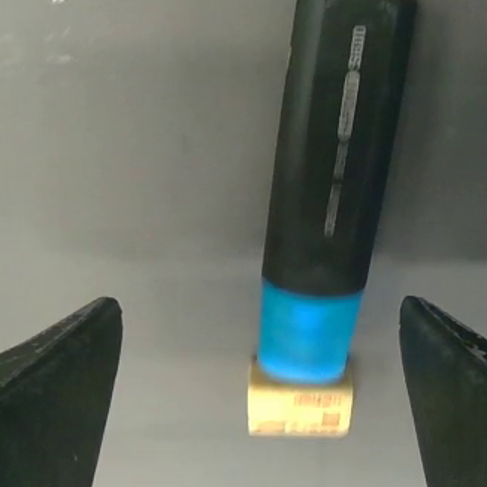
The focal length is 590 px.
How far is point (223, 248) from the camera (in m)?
0.162
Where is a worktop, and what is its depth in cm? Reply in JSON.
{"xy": [20, 139], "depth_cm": 14.4}
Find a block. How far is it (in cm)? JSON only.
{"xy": [301, 405], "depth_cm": 18.1}
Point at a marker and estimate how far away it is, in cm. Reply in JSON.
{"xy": [333, 154], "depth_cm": 12.8}
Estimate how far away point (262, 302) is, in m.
0.159
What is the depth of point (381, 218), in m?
0.155
